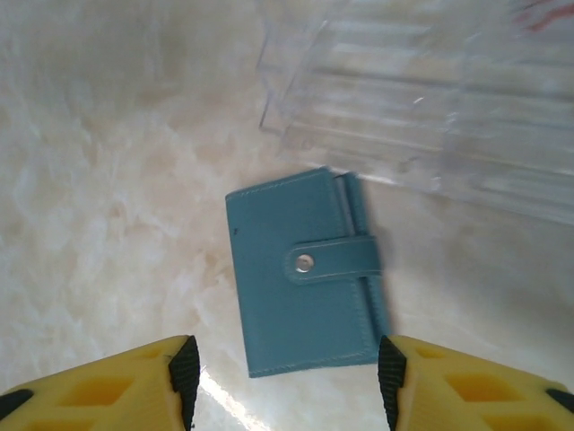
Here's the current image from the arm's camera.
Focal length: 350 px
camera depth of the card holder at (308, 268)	185 mm.
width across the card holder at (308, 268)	79 mm.
